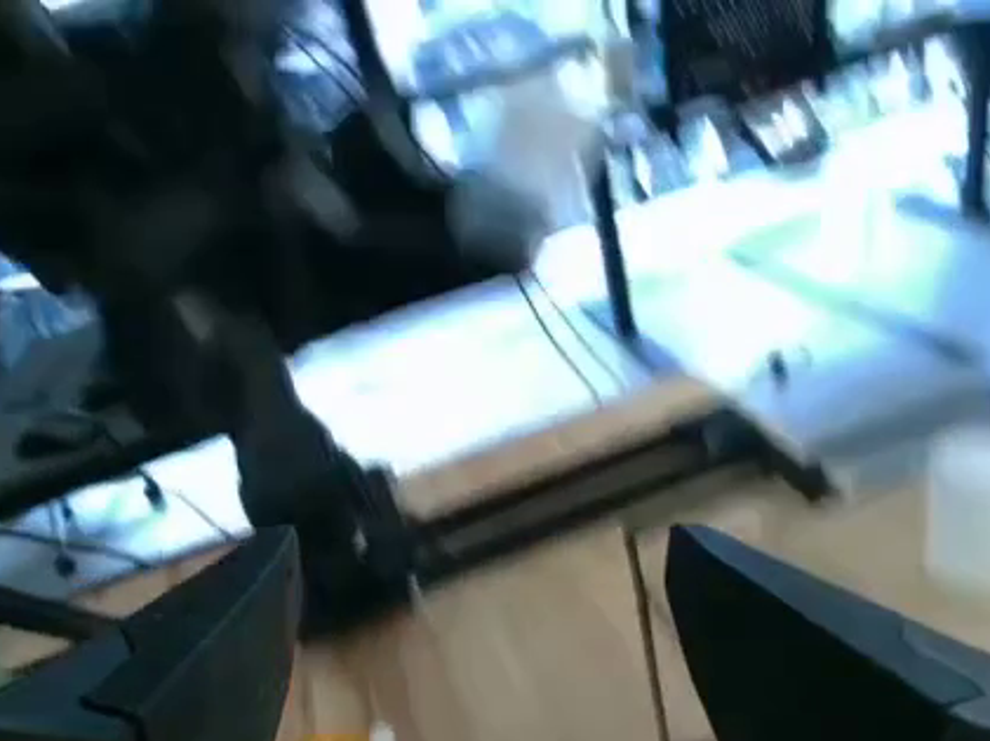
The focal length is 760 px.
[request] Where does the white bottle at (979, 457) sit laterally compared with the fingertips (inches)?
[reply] Right 8 inches.
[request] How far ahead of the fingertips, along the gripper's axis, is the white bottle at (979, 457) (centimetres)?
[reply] 18 centimetres.
